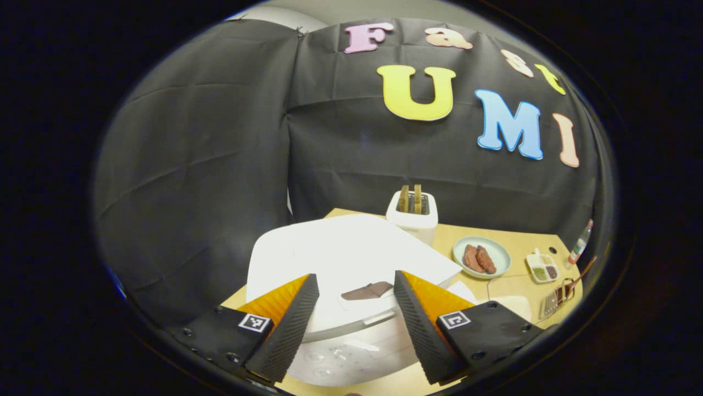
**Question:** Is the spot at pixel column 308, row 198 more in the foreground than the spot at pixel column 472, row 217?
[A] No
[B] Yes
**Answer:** [A]

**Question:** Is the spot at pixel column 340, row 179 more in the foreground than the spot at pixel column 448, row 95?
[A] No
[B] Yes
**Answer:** [A]

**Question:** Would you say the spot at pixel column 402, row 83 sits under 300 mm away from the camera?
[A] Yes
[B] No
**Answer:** [B]

